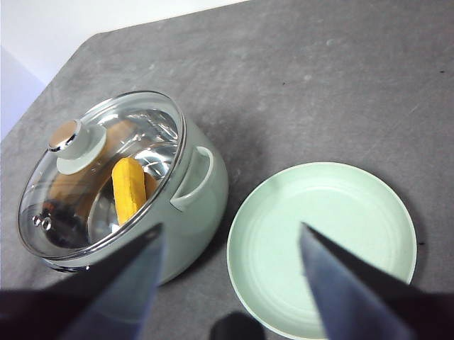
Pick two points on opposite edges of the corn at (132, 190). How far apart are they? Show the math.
True span ~ 4.2 cm
Edge pixels: (113, 192), (145, 189)
Span in pixels = sqrt((145 - 113)**2 + (192 - 189)**2) = 32 px
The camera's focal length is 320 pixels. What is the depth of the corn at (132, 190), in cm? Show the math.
Depth = focal length * true span / span in pixels = 320 * 4.2 / 32 = 42.0 cm
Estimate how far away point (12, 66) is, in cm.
118.1
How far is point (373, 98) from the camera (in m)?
0.449
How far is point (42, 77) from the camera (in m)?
1.252
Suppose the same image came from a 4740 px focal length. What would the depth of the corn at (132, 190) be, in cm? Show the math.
Depth = focal length * true span / span in pixels = 4740 * 4.2 / 32 = 622.1 cm
